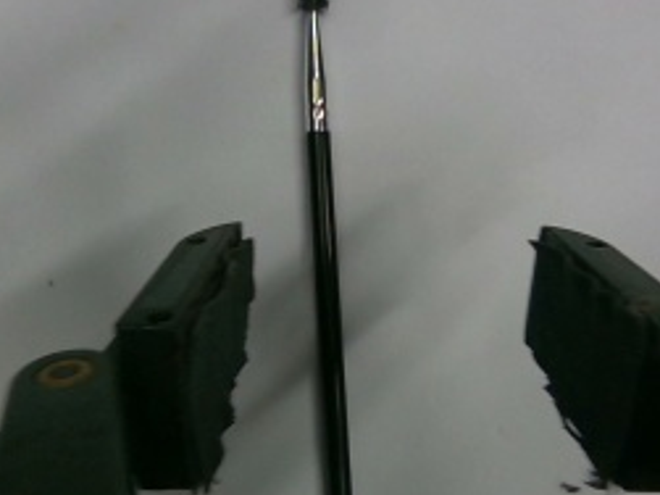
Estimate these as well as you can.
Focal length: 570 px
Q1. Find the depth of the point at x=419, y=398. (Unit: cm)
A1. 14.5

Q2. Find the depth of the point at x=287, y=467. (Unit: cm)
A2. 13.9

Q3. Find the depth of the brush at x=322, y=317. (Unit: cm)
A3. 14.1

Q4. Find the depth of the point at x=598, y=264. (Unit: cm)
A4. 8.6

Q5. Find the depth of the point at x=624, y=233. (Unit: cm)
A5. 15.6

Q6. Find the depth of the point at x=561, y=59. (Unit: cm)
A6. 15.4

